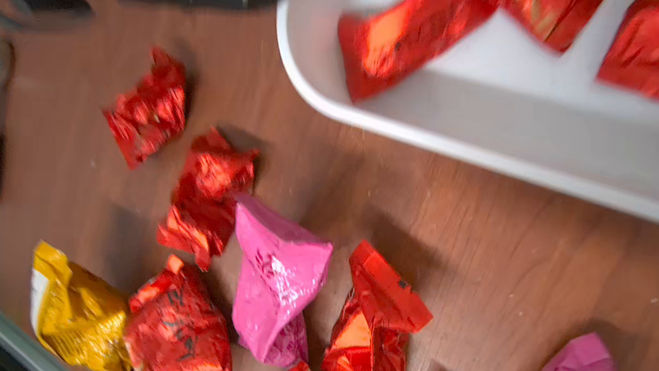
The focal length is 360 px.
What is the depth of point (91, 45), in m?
0.294
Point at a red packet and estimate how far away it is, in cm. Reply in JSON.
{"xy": [147, 114], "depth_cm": 25.4}
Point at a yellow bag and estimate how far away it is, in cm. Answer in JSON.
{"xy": [79, 309], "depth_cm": 23.2}
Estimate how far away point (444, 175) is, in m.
0.209
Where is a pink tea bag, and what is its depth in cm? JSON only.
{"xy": [285, 264], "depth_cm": 16.9}
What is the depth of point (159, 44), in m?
0.273
